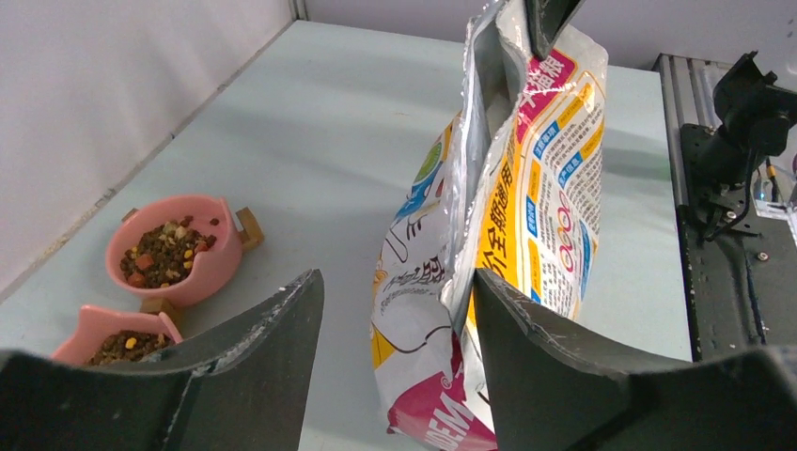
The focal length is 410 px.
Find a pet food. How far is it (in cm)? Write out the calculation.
Position in the image: (164, 254)
Edges: (135, 285), (192, 228)
Size in the image = sqrt((192 - 135)^2 + (285 - 228)^2) = 81 px
True size ≈ 8.1 cm
Distance = focal length * true size / size in the image = 410 * 8.1 / 81 = 41.0 cm
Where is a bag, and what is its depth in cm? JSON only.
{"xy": [536, 197], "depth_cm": 25.8}
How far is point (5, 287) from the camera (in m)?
0.46
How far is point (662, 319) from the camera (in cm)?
41.5
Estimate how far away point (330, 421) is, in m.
0.36
